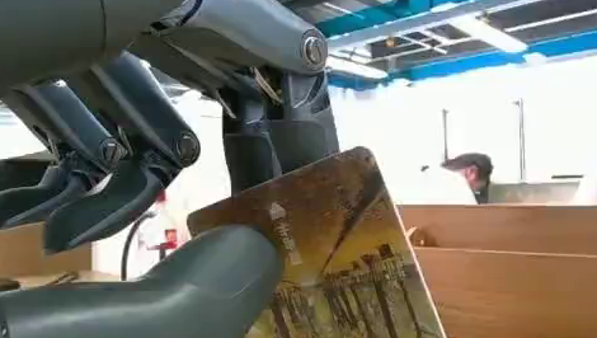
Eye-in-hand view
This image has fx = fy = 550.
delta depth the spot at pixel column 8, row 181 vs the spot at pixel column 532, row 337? approximately 80.8 centimeters
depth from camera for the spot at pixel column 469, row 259 approximately 23.3 centimeters
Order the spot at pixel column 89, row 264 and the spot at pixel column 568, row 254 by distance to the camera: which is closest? the spot at pixel column 568, row 254
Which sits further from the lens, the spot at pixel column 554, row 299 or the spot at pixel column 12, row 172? the spot at pixel column 12, row 172
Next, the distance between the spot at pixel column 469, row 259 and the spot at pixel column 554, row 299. approximately 3.6 centimeters
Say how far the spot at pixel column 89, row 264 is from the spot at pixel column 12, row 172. approximately 23.4 centimeters
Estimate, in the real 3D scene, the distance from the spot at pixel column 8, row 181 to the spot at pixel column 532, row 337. approximately 103.8 centimeters
